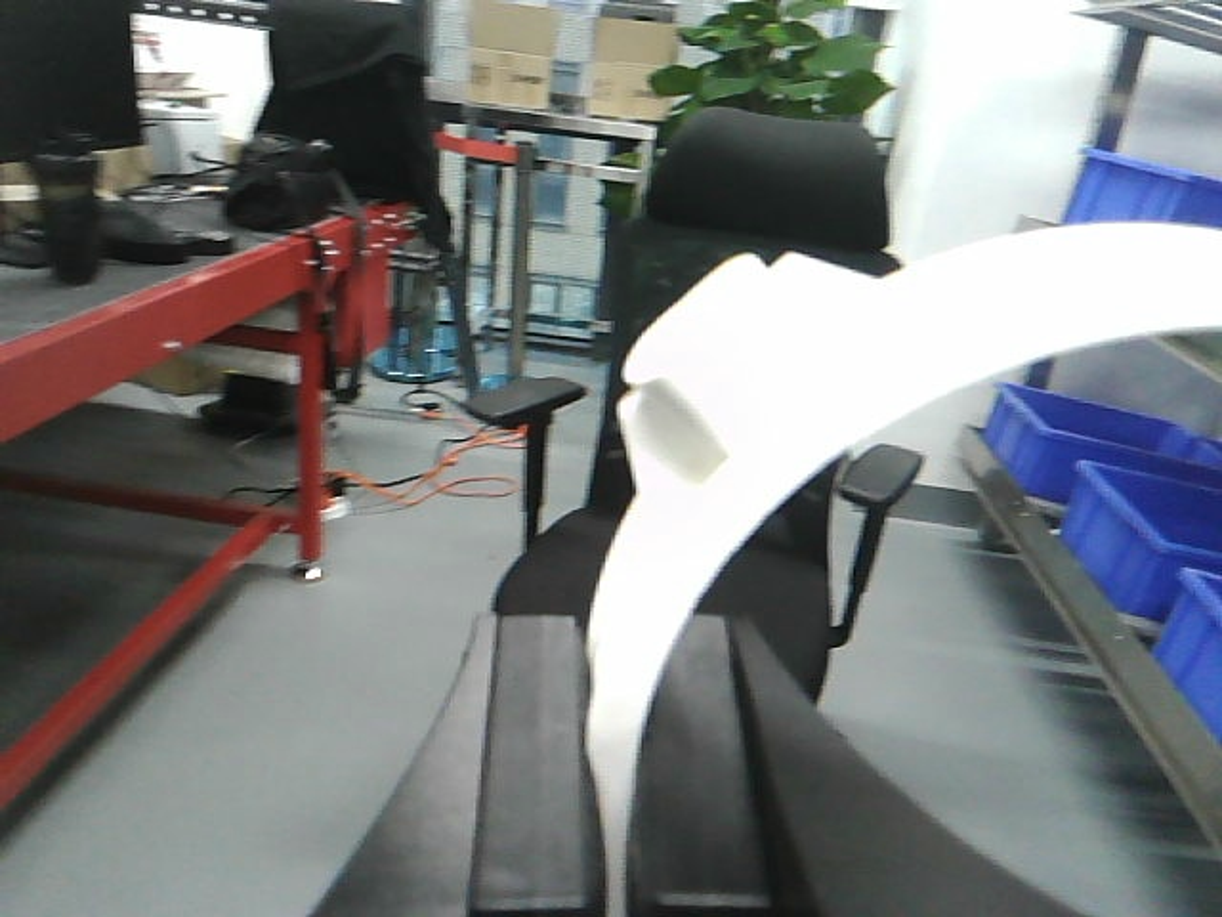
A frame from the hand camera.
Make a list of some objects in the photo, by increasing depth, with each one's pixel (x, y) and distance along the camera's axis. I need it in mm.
- black office chair: [495, 812], 78 mm
- black cup: [65, 172], 1373 mm
- blue plastic bin: [1188, 648], 1471 mm
- black monitor: [67, 67], 1567 mm
- blue plastic bin: [1131, 532], 1677 mm
- metal shelf rack: [1070, 577], 1792 mm
- red workbench: [310, 295], 1917 mm
- blue plastic bin: [1112, 186], 1934 mm
- blue plastic bin: [1041, 436], 2046 mm
- cardboard box: [627, 52], 3141 mm

